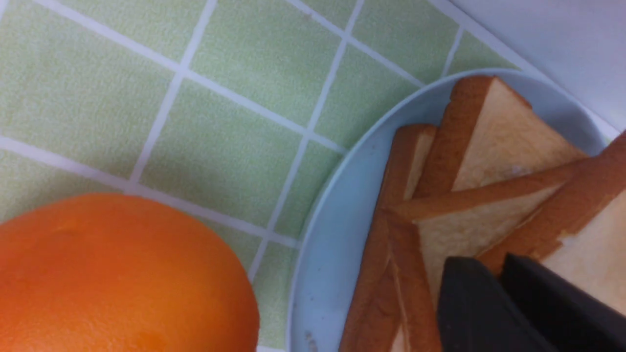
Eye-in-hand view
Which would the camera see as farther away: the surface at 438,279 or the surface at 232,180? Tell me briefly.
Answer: The surface at 232,180, I'd say.
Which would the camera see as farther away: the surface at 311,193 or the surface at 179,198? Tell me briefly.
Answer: The surface at 311,193, I'd say.
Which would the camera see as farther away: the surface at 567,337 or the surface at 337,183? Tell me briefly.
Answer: The surface at 337,183, I'd say.
